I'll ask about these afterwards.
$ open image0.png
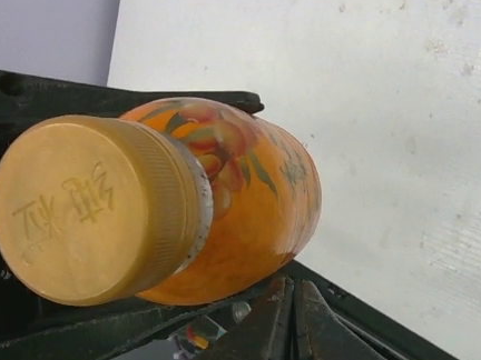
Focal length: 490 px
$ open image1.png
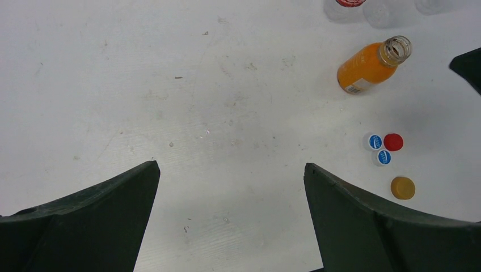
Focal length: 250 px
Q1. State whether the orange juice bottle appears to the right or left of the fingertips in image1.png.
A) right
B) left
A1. A) right

